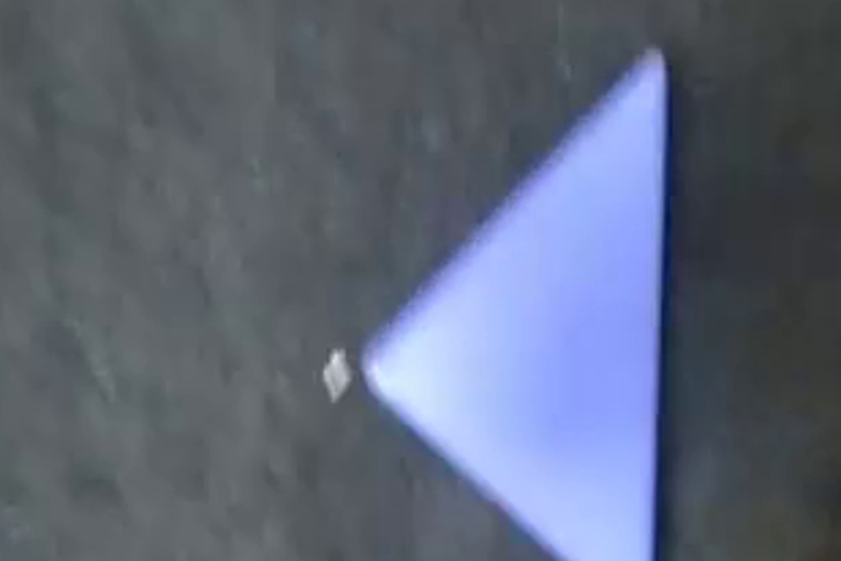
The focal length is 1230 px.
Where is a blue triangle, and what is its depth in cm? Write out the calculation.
Pixel: (523, 360)
Opposite edges: (380, 334), (658, 342)
Size in the image = sqrt((658 - 380)**2 + (342 - 334)**2) = 278 px
Actual size ~ 3.3 cm
Depth = focal length * actual size / size in the image = 1230 * 3.3 / 278 = 14.6 cm
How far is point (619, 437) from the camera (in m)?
0.150
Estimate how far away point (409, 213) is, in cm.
14.0
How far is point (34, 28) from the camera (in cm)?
13.2
